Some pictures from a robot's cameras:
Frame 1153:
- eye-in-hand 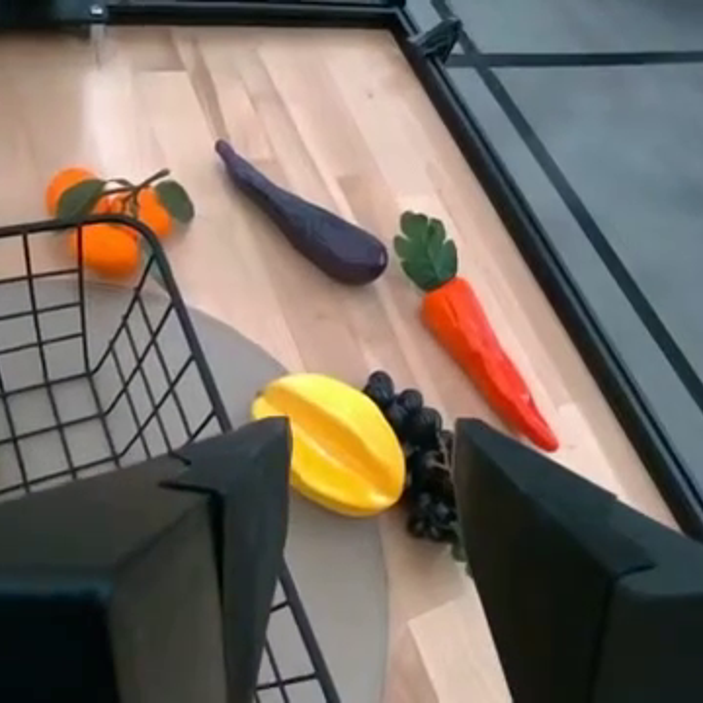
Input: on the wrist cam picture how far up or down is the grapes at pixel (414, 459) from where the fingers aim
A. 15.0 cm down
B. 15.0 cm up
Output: A
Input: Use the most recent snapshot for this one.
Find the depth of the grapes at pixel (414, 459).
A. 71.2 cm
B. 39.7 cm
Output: B
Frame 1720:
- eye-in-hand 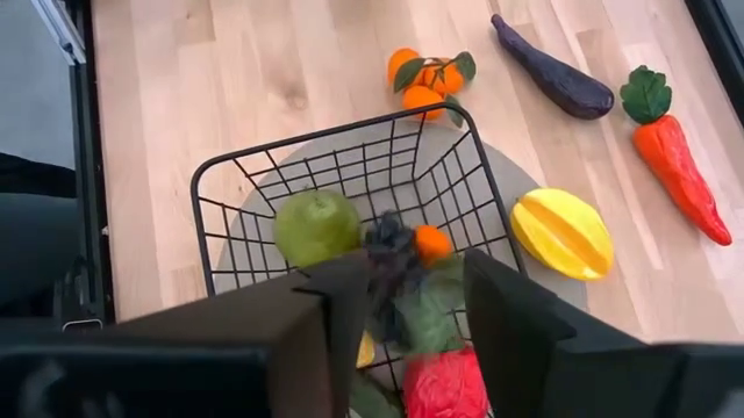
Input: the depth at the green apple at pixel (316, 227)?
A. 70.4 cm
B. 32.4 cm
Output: B
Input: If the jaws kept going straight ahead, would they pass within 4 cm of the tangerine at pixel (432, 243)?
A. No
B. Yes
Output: A
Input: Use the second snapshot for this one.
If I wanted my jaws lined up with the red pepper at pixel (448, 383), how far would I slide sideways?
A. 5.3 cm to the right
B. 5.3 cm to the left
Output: A
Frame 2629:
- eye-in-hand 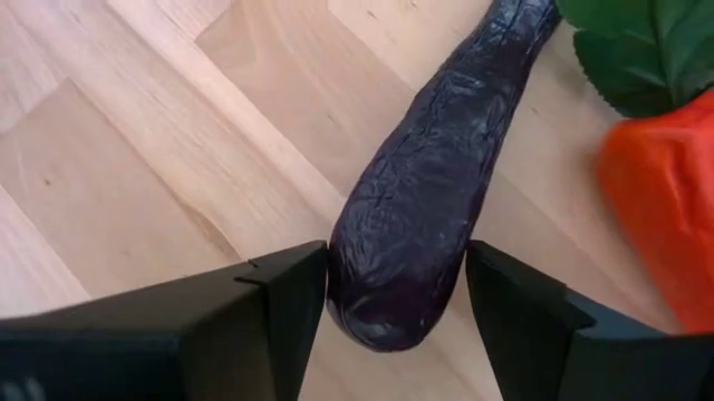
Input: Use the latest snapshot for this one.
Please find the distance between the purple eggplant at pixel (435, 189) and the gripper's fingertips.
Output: 2.5 cm.
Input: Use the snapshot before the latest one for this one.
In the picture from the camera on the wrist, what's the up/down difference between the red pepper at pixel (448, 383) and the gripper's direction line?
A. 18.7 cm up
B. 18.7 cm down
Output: B
